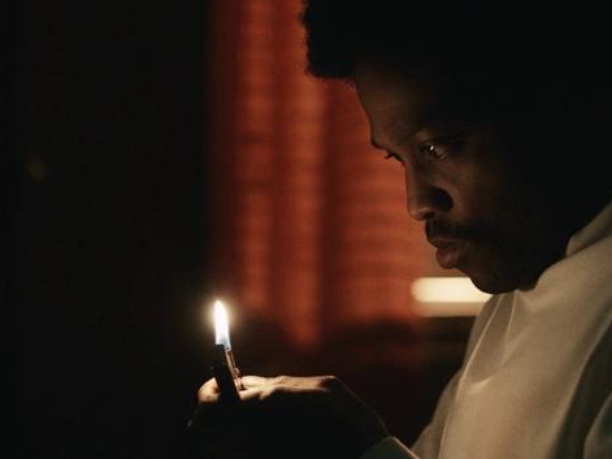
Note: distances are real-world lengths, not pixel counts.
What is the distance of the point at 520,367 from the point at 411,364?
2059 mm

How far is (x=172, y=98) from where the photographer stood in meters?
2.68

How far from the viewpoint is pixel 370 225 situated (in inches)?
119

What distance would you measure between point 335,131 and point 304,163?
0.14 meters

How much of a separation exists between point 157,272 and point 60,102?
0.52m

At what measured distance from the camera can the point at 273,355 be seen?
9.88 ft

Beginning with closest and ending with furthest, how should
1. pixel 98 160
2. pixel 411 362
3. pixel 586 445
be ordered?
pixel 586 445, pixel 98 160, pixel 411 362

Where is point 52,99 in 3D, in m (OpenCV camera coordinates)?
(-0.62, -0.32, 2.38)

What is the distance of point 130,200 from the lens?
258 centimetres

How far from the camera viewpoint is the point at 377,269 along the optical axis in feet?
9.94

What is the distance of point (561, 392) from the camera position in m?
0.88

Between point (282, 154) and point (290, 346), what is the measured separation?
592 millimetres

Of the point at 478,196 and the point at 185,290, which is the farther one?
the point at 185,290

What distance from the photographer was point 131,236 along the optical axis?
2564 millimetres

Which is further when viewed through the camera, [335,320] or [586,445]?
[335,320]

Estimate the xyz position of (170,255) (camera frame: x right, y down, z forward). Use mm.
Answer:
(-367, 70, 2629)

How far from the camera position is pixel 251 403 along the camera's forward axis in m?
0.88

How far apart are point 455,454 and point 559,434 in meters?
0.22

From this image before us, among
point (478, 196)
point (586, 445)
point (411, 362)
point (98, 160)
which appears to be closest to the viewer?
point (586, 445)

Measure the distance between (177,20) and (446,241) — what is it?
187 centimetres

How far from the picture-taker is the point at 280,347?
119 inches

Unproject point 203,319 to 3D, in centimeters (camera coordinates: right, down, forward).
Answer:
(-29, 25, 269)

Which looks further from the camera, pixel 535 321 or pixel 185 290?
pixel 185 290
